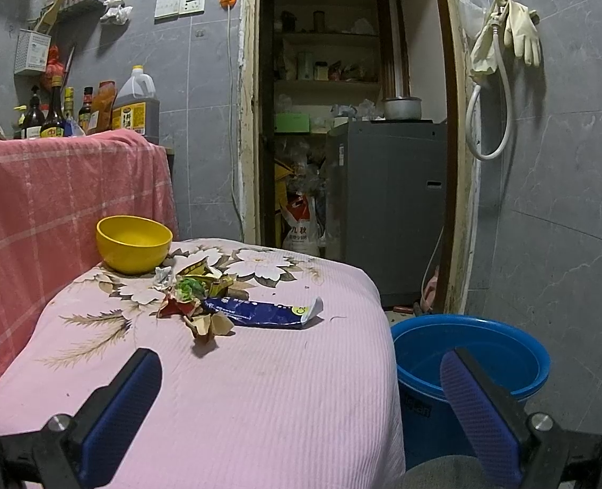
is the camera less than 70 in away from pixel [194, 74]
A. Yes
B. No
A.
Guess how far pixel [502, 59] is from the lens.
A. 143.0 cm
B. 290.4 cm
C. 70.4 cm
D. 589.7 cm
C.
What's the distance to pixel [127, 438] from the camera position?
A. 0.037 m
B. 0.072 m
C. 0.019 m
B.
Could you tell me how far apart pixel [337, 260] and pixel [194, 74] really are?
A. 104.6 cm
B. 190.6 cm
A.
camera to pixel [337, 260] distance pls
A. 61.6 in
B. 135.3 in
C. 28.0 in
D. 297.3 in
A.
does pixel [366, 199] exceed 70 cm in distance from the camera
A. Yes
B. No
A.
